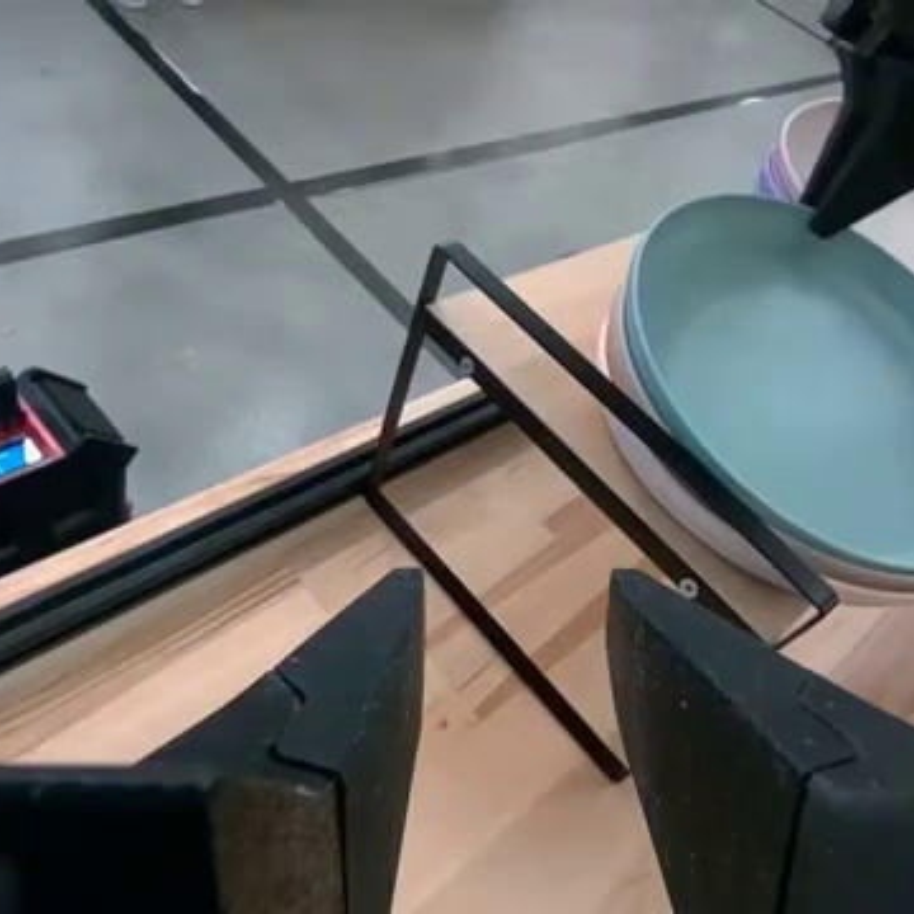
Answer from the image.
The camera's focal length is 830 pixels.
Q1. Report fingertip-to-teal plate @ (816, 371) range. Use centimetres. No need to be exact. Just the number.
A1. 30

